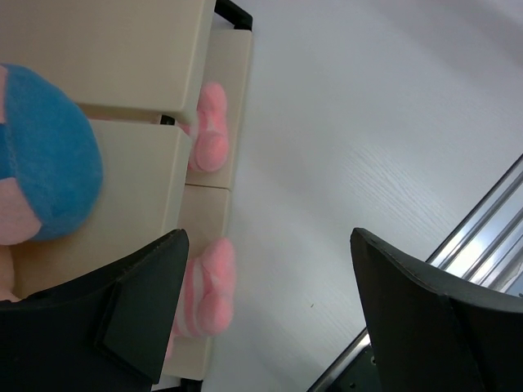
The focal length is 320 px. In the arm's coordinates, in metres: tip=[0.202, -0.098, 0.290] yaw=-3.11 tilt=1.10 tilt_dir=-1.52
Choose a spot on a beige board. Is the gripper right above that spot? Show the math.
Beige board: at (127, 57)
Spot straight below the gripper: (279, 259)
Error right in the image ≈ -0.099 m
Error up in the image ≈ 0.127 m
Image right, in the arm's axes = (cos(yaw), sin(yaw)) = (cos(-3.11), sin(-3.11)) = (-1.000, -0.032)
Image up, in the arm's axes = (-sin(yaw), cos(yaw)) = (0.032, -1.000)
Move = error right · image right + error up · image up = -0.099 · (-1.000, -0.032) + 0.127 · (0.032, -1.000) = (0.103, -0.124) m
Target = tip + move = (0.202, -0.098) + (0.103, -0.124) = (0.305, -0.222) m
Length of the move = √(0.103² + (-0.124)²) = 0.161 m
Lined up (within 0.02 m)? 0.161 ≥ 0.02, so no
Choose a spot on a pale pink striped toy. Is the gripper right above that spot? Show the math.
Pale pink striped toy: at (204, 310)
Spot straight below the gripper: (279, 259)
Error right in the image ≈ -0.071 m
Error up in the image ≈ -0.053 m
Image right, in the arm's axes = (cos(yaw), sin(yaw)) = (cos(-3.11), sin(-3.11)) = (-1.000, -0.032)
Image up, in the arm's axes = (-sin(yaw), cos(yaw)) = (0.032, -1.000)
Move = error right · image right + error up · image up = -0.071 · (-1.000, -0.032) + (-0.053) · (0.032, -1.000) = (0.069, 0.055) m
Target = tip + move = (0.202, -0.098) + (0.069, 0.055) = (0.271, -0.043) m
Length of the move = √(0.069² + 0.055²) = 0.088 m
Lined up (within 0.02 m)? 0.088 ≥ 0.02, so no
